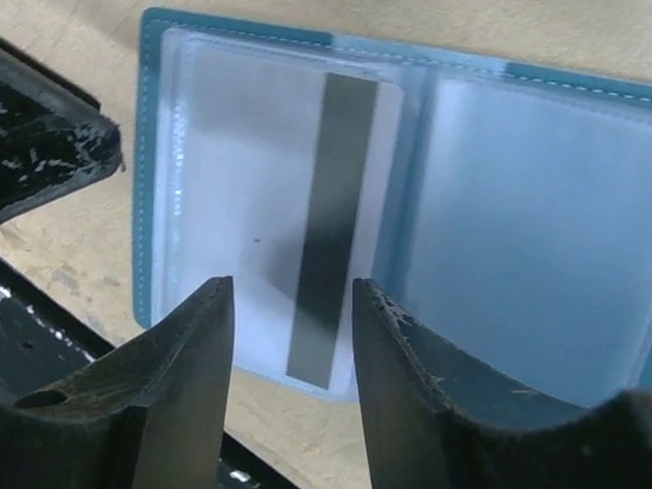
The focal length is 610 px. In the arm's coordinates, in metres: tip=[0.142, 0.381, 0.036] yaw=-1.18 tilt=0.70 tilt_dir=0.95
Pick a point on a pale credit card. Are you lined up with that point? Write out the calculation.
Pale credit card: at (254, 197)
Where the gripper would land if it went straight down: (312, 278)
Error right in the picture ≈ -0.018 m
Error up in the picture ≈ 0.020 m
Picture right, in the arm's axes = (cos(yaw), sin(yaw)) = (cos(-1.18), sin(-1.18)) = (0.381, -0.925)
Picture up, in the arm's axes = (-sin(yaw), cos(yaw)) = (0.925, 0.381)
Move = error right · picture right + error up · picture up = -0.018 · (0.381, -0.925) + 0.020 · (0.925, 0.381) = (0.012, 0.024) m
Goal = tip + move = (0.142, 0.381) + (0.012, 0.024) = (0.154, 0.405) m
Distance to move = √(0.012² + 0.024²) = 0.027 m
Lined up (within 0.02 m)? 0.027 ≥ 0.02, so no
